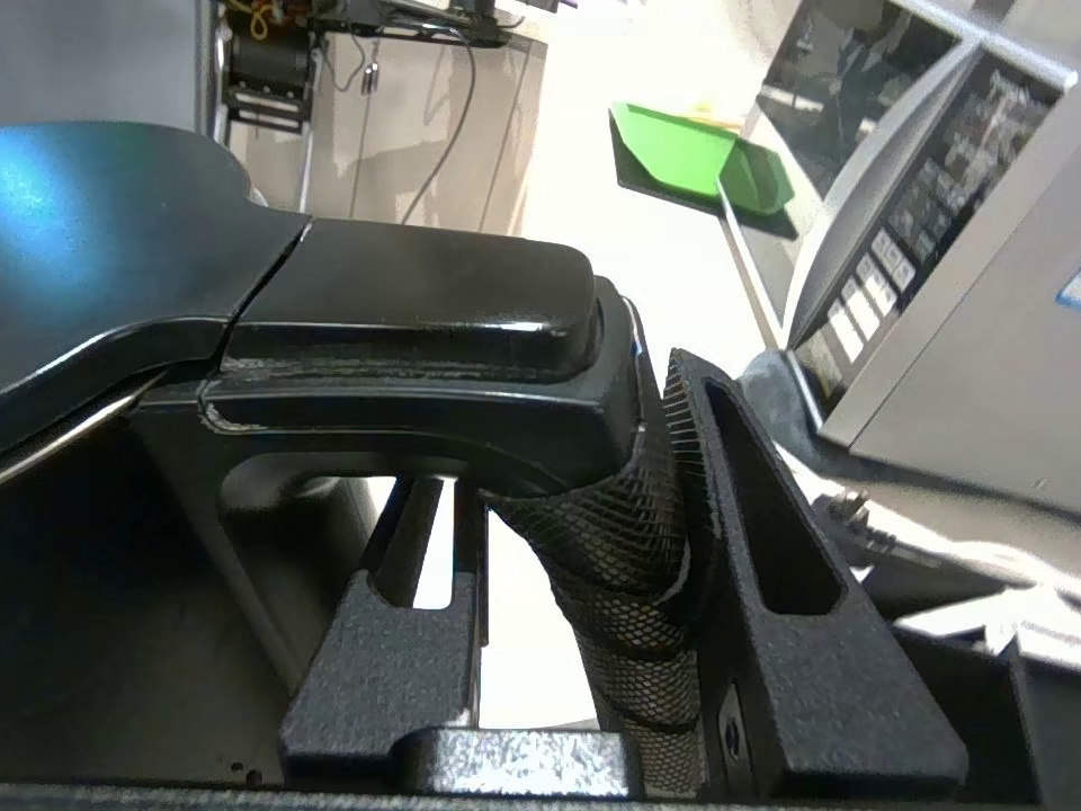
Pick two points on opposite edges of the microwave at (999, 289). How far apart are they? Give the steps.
True size ~ 27.1 cm
Endpoints: (948, 479), (1063, 53)
Size in pixels = sqrt((1063 - 948)**2 + (479 - 53)**2) = 441 px
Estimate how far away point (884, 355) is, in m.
0.451
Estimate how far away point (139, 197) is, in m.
0.094
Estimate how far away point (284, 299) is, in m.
0.078
